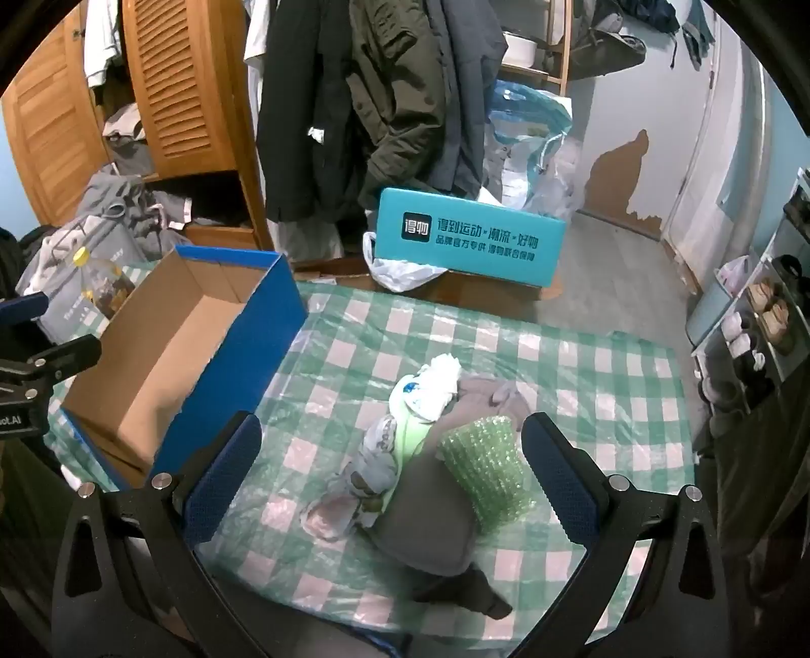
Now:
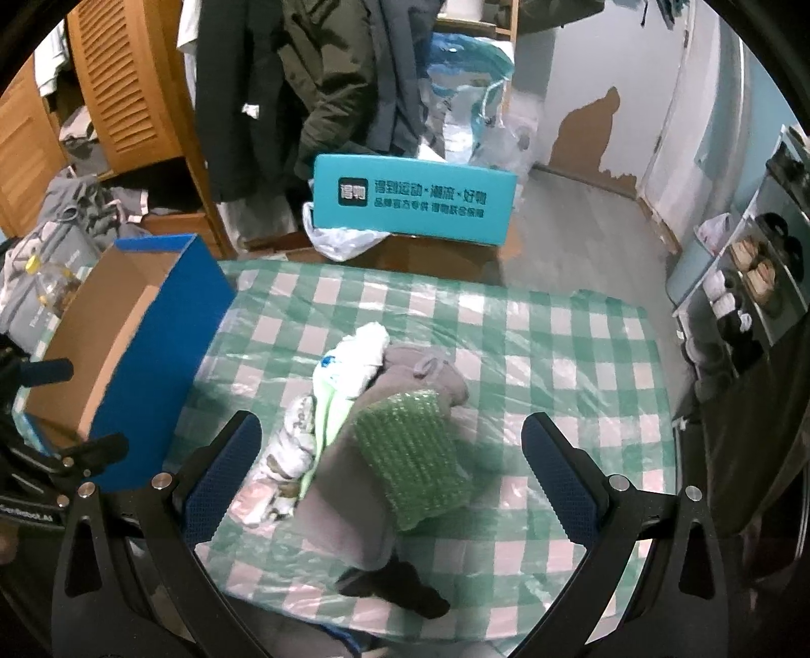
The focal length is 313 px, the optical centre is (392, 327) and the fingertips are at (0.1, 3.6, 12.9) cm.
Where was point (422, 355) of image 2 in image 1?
[497, 385]
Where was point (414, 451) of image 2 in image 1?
[495, 468]
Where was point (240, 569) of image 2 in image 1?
[309, 581]
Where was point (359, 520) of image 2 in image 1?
[442, 531]
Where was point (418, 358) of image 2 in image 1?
[494, 387]
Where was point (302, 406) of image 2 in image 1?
[387, 427]
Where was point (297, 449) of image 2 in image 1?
[381, 467]
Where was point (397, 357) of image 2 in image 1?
[472, 386]
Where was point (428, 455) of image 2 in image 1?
[506, 473]
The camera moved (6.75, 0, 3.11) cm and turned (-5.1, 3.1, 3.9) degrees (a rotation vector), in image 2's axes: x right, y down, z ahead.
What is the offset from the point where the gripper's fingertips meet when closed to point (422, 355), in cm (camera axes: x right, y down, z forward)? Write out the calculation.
Same point in image 1: (497, 385)
Lens distortion: too large to triangulate
Depth by eye ≈ 29.3 cm
Right of the camera = (x - centre x) * depth / focal length = (422 - 392) * 29.3 / 313 = 2.8 cm
Down from the camera = (y - centre y) * depth / focal length = (355 - 327) * 29.3 / 313 = 2.6 cm
From the fingertips = (right, down, depth) - fingertips = (2.8, 2.6, 29.3) - (0.1, 3.6, 12.9) = (2.7, -1.0, 16.4) cm
If I closed now, would that point be between the fingertips? no
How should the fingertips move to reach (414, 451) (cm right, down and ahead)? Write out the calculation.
Same point in image 1: (495, 468)
Lens distortion: too large to triangulate
Depth by eye ≈ 22.9 cm
Right of the camera ≈ 1.8 cm
Down from the camera ≈ 9.6 cm
From the fingertips = (right, down, depth) - fingertips = (1.8, 9.6, 22.9) - (0.1, 3.6, 12.9) = (1.7, 6.0, 10.0) cm
If I closed now, would that point be between the fingertips? no
